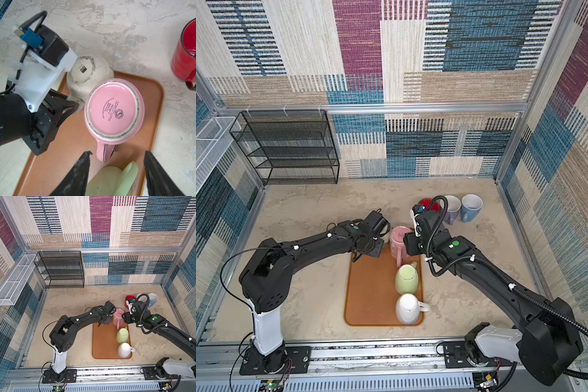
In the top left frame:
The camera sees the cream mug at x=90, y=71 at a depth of 20.6 cm.
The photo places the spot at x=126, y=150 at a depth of 23.1 cm.
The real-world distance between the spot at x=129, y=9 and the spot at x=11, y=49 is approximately 44.4 cm.
